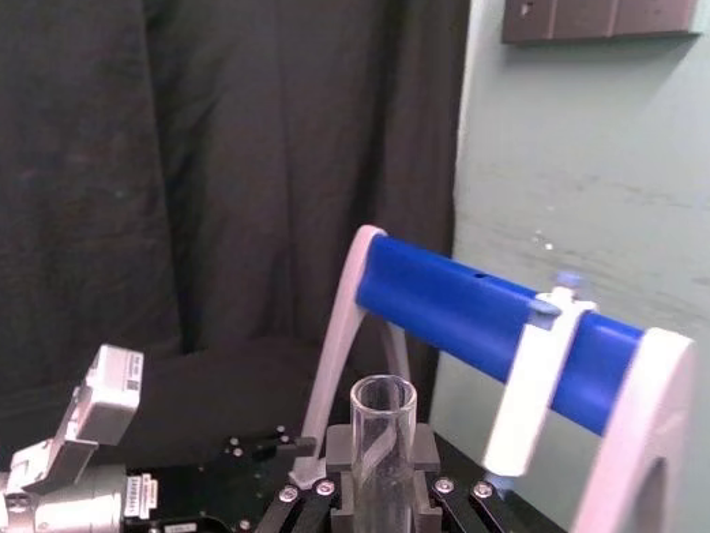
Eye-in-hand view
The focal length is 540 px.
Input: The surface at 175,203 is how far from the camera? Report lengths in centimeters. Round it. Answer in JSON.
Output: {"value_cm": 76}
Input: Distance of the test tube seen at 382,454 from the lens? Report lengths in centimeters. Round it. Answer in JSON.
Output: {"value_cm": 13}
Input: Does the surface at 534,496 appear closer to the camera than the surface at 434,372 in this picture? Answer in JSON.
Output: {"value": true}
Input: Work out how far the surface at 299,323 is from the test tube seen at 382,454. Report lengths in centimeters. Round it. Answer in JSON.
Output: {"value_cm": 82}
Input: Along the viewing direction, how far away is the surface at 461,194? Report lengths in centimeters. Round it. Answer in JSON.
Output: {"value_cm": 97}
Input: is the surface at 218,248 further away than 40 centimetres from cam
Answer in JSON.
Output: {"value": true}
